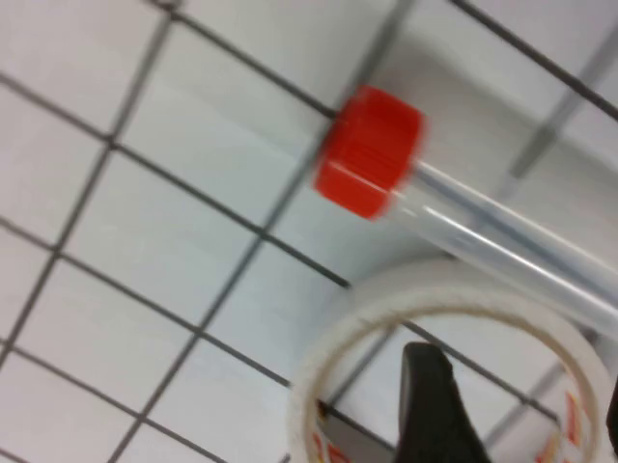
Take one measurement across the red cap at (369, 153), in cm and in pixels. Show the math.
Physical size ~ 2.8 cm
Opposite edges: (341, 205), (399, 99)
Apparent size = sqrt((399 - 341)**2 + (205 - 99)**2) = 121 px
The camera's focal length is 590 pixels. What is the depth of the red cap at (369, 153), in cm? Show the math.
Distance from the camera = focal length * physical size / apparent size = 590 * 2.8 / 121 = 13.7 cm
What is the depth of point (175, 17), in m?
0.153
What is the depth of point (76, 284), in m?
0.180
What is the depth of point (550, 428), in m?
0.188
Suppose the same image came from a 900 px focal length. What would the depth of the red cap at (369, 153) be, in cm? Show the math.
Distance from the camera = focal length * physical size / apparent size = 900 * 2.8 / 121 = 20.8 cm
